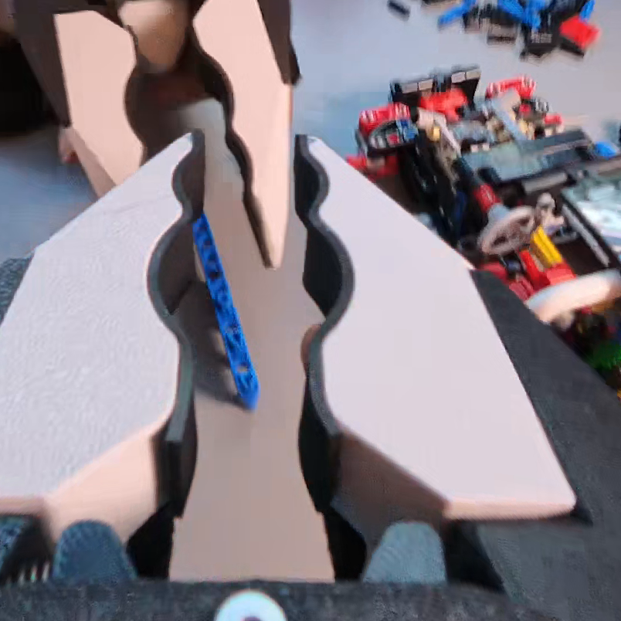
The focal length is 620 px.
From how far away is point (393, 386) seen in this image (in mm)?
79

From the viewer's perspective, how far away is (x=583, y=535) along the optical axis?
68mm

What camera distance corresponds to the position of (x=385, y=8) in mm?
360

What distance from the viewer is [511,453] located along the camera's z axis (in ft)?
0.243

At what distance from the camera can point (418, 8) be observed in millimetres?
361

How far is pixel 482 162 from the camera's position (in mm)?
230

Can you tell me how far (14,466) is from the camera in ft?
0.222

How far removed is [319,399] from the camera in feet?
0.254
